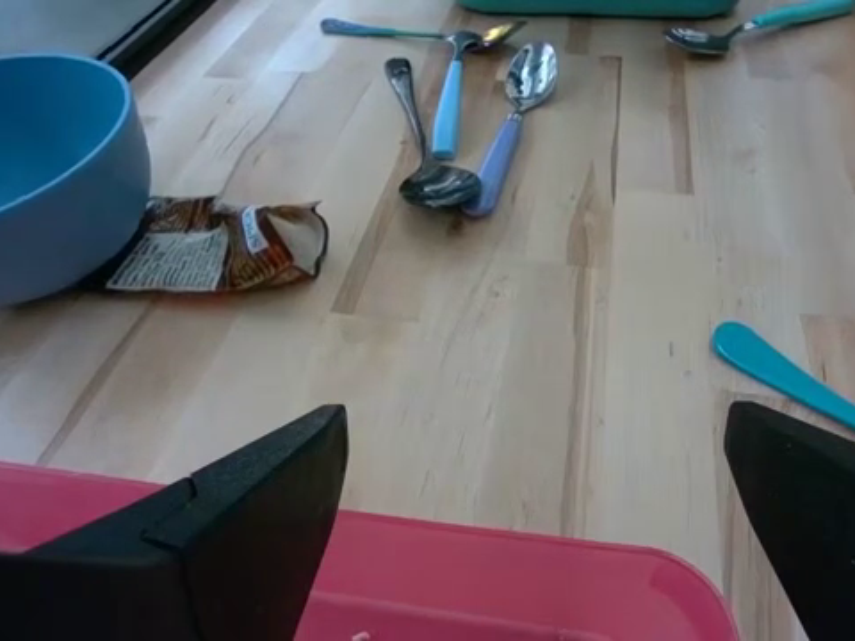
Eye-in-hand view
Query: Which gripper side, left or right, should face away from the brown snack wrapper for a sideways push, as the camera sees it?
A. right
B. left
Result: A. right
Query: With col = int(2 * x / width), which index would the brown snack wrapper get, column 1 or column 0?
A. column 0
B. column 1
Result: A. column 0
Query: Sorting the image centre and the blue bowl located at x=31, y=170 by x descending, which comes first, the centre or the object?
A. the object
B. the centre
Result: B. the centre
